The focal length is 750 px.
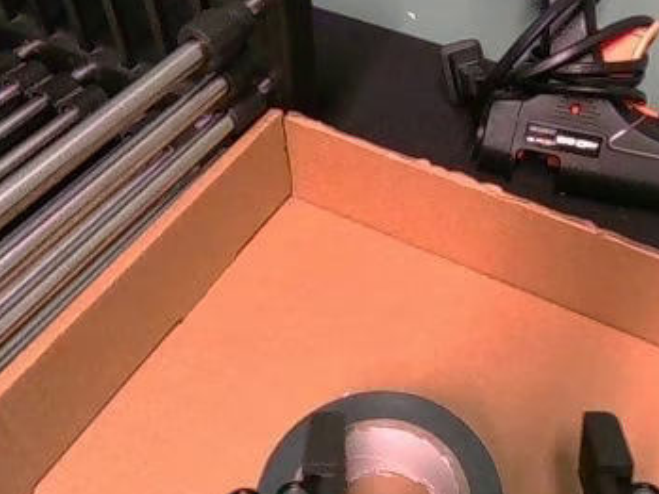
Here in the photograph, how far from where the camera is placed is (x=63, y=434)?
22.0 centimetres

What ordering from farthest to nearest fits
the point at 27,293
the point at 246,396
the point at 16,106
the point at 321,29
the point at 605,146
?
1. the point at 321,29
2. the point at 16,106
3. the point at 605,146
4. the point at 246,396
5. the point at 27,293

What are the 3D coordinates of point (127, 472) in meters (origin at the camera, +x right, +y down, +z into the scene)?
(-0.055, 0.063, 0.219)

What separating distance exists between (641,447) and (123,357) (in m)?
0.155

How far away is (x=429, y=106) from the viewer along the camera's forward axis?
320 mm

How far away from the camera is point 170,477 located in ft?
0.711

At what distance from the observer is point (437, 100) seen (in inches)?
12.68

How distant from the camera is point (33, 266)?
0.200 metres

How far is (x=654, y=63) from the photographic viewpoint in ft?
0.962

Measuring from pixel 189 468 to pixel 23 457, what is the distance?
0.138 feet

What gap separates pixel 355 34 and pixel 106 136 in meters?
0.188

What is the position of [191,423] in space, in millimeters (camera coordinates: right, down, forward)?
(-39, 51, 227)

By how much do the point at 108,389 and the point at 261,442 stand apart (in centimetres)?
4.8

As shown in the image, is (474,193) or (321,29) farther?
(321,29)

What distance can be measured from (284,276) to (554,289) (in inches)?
3.61

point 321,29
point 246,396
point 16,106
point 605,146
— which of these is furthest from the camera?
point 321,29

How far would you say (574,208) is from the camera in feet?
0.907

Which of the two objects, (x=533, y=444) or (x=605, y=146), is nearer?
(x=533, y=444)

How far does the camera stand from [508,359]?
0.766ft

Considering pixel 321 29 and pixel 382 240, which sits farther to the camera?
pixel 321 29

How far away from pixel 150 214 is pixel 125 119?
35 mm

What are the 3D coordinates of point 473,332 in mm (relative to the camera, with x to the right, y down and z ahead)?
(47, 28, 241)

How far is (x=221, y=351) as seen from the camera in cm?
24.3
